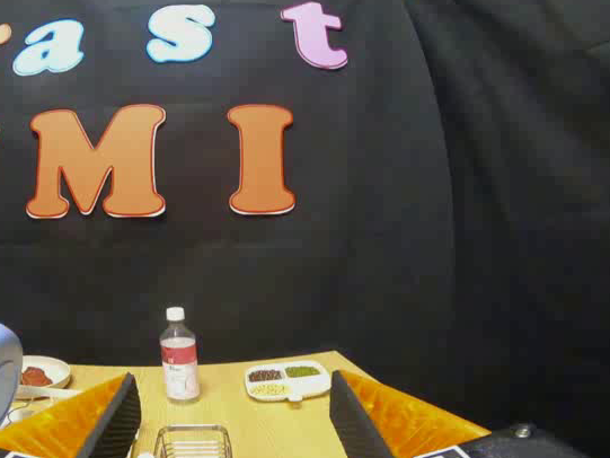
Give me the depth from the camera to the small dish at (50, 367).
The camera is 22.8 in from the small dish at (50, 367).
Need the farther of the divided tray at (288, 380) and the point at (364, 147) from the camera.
The point at (364, 147), it's more distant.
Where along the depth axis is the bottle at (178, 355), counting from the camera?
It's about 20.7 in away.
